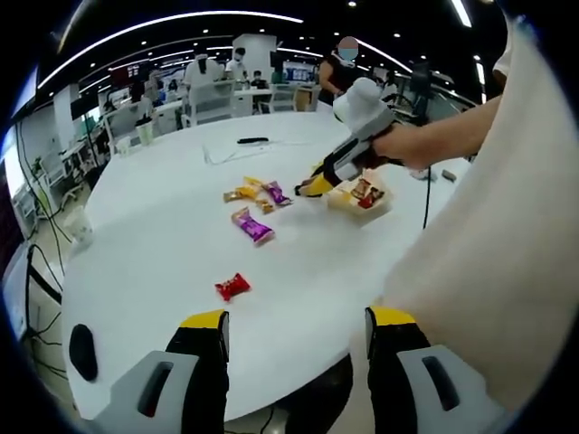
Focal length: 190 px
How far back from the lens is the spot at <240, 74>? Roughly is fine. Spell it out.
one hundred nineteen inches

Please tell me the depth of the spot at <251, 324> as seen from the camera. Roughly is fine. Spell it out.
nine inches

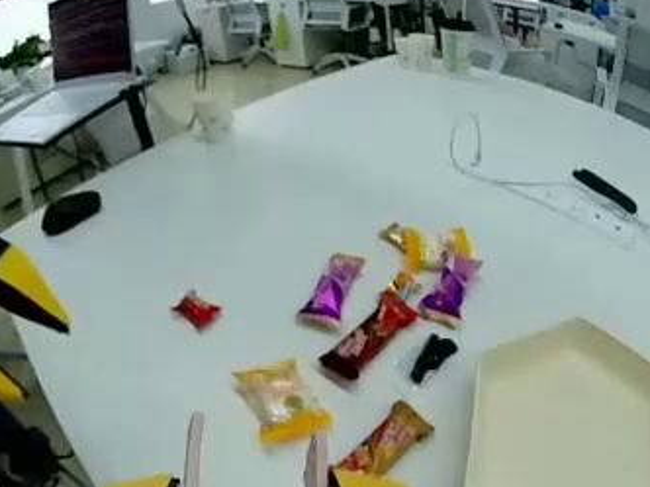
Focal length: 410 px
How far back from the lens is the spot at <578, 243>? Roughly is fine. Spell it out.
seventeen inches

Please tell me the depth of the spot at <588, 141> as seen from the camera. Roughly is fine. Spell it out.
twenty-six inches

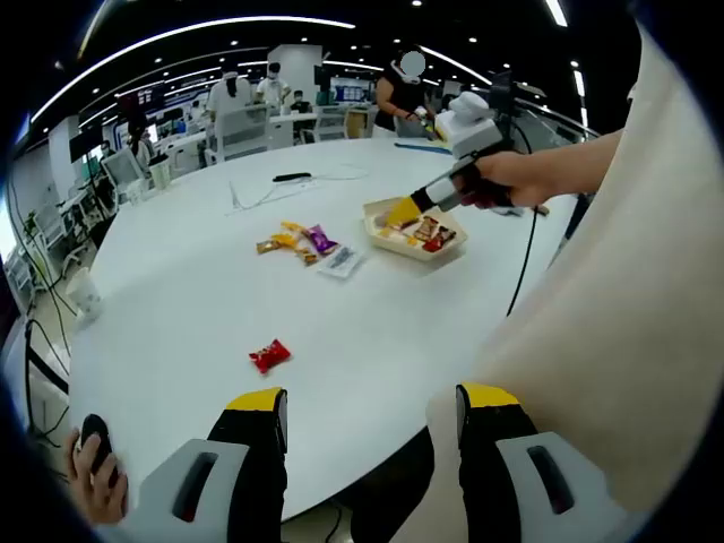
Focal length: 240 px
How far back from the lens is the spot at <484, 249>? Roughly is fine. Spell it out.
eighteen inches

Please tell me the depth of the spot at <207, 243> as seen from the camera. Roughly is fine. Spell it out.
sixteen inches

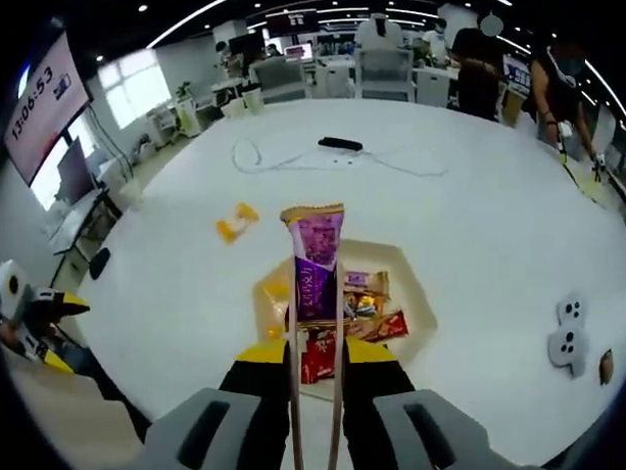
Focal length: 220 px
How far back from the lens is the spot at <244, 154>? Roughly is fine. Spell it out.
twenty-three inches

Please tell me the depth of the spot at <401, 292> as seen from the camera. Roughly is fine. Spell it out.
ten inches

